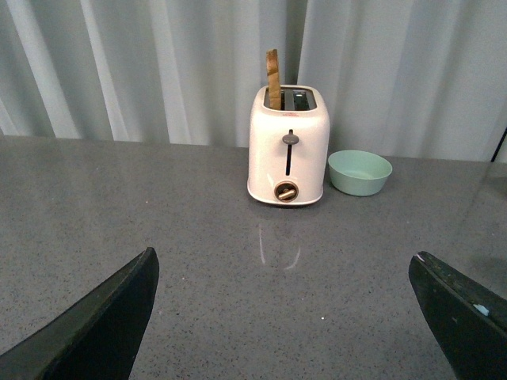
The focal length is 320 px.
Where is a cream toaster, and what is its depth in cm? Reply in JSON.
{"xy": [289, 138], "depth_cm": 45.5}
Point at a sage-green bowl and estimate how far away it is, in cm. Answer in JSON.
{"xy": [363, 181], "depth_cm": 56.5}
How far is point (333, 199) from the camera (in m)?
0.583
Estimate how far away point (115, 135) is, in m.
0.803
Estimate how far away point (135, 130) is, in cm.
79.3
